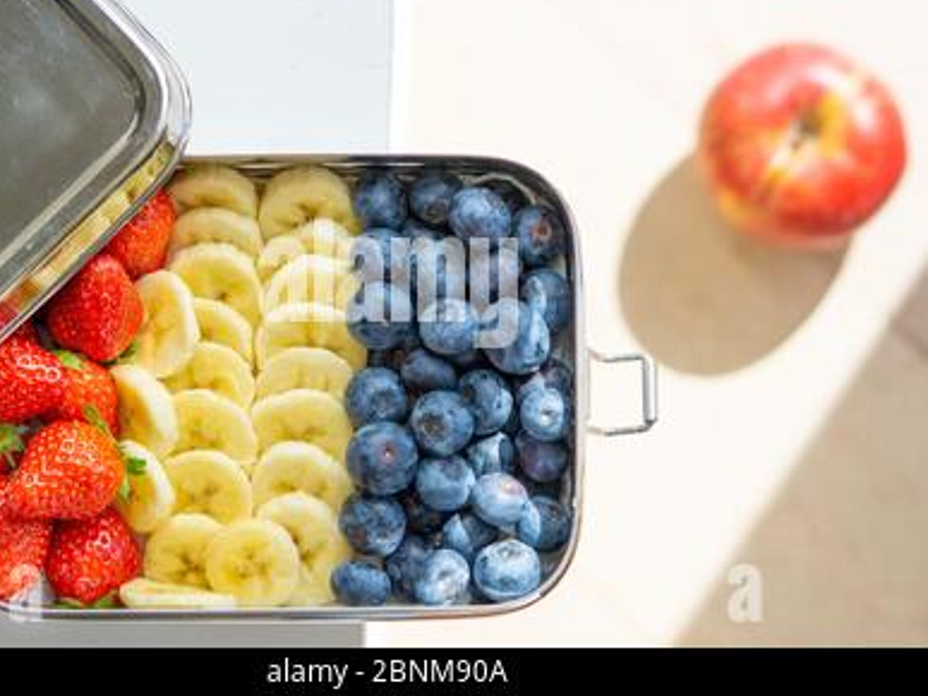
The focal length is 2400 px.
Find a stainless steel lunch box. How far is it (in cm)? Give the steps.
Location: (567, 349)
Opposite edges: (15, 613), (581, 282)
Apparent size = sqrt((581 - 15)^2 + (613 - 282)^2) = 656 px
Actual size ≈ 19.3 cm
Distance = focal length * actual size / apparent size = 2400 * 19.3 / 656 = 70.6 cm
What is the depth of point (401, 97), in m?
0.762
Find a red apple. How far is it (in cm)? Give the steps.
Location: (802, 145)
Opposite edges: (701, 135), (905, 157)
Apparent size = sqrt((905 - 701)^2 + (157 - 135)^2) = 205 px
Actual size ≈ 6.4 cm
Distance = focal length * actual size / apparent size = 2400 * 6.4 / 205 = 74.9 cm
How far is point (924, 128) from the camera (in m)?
0.779
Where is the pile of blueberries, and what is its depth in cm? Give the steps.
Location: (454, 397)
Opposite edges: (449, 603), (459, 181)
Apparent size = sqrt((459 - 449)^2 + (603 - 181)^2) = 422 px
Actual size ≈ 12.3 cm
Distance = focal length * actual size / apparent size = 2400 * 12.3 / 422 = 70.0 cm
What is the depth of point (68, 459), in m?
0.677
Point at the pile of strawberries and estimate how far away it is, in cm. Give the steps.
Location: (61, 433)
Opposite edges: (22, 596), (161, 193)
Apparent size = sqrt((161 - 22)^2 + (596 - 193)^2) = 426 px
Actual size ≈ 12.3 cm
Distance = focal length * actual size / apparent size = 2400 * 12.3 / 426 = 69.3 cm
